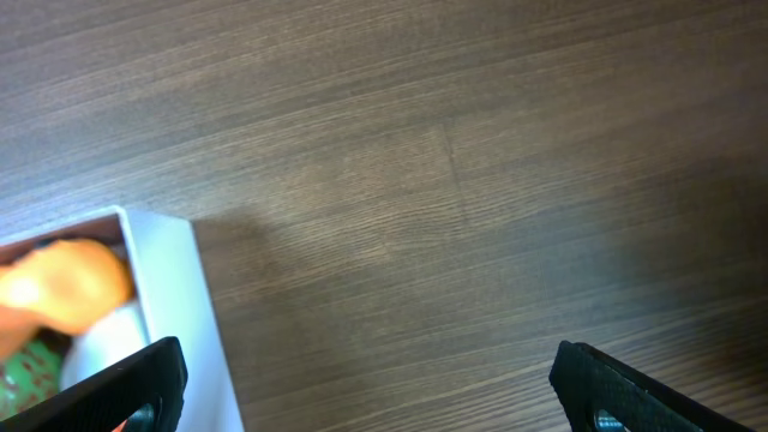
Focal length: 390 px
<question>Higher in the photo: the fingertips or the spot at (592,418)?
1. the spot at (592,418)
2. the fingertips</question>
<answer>2</answer>
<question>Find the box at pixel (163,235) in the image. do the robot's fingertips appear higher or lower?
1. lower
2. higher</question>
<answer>1</answer>
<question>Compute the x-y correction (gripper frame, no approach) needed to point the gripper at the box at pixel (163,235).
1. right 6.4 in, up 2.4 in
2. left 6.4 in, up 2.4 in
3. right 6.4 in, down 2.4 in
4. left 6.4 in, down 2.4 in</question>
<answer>4</answer>
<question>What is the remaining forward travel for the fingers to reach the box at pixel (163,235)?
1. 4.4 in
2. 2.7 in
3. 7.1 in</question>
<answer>3</answer>
